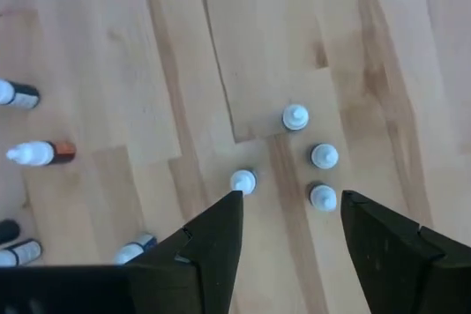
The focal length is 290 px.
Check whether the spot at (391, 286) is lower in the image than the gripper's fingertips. Yes.
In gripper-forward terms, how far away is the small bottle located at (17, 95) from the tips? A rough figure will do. 12 cm.
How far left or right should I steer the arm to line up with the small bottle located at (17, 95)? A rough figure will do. 20 cm left.
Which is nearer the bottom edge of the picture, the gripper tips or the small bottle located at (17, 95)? The gripper tips.
